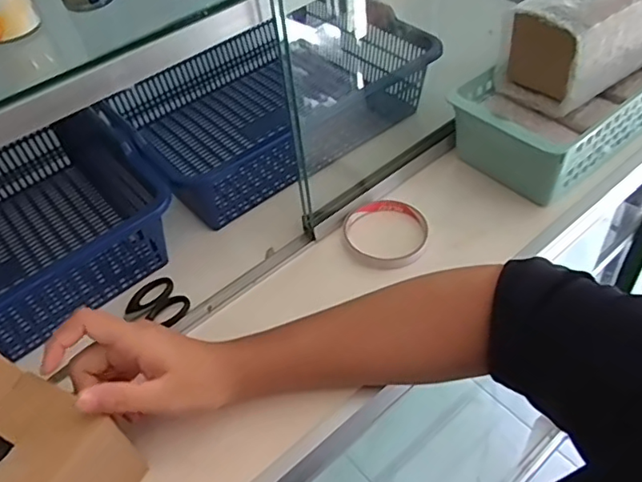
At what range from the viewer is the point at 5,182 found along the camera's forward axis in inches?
26.34

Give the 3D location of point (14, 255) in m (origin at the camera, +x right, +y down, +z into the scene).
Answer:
(-0.317, 0.015, 0.592)

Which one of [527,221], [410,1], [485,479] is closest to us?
[527,221]

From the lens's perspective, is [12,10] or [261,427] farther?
[261,427]

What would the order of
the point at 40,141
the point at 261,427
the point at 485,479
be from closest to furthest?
the point at 261,427 → the point at 40,141 → the point at 485,479

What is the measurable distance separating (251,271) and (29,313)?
0.214 m

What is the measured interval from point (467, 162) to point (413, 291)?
0.248m

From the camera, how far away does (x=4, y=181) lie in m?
0.670

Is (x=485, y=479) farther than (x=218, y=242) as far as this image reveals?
Yes

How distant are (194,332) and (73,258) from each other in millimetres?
161

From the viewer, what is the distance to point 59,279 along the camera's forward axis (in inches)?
22.19

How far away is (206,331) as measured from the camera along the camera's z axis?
522 mm

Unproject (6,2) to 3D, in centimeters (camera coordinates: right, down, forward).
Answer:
(-20.1, -15.3, 36.1)

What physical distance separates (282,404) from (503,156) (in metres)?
0.313

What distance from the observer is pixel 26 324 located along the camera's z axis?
1.757 ft

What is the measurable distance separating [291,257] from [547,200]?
10.13 inches

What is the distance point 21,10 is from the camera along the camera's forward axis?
37.1 centimetres

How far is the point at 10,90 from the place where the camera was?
418 millimetres

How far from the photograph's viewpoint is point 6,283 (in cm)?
56.8

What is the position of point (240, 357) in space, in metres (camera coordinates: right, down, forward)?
(-0.060, 0.086, 0.428)

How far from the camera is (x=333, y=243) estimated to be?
1.823 feet

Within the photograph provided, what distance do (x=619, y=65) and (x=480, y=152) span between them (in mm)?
160
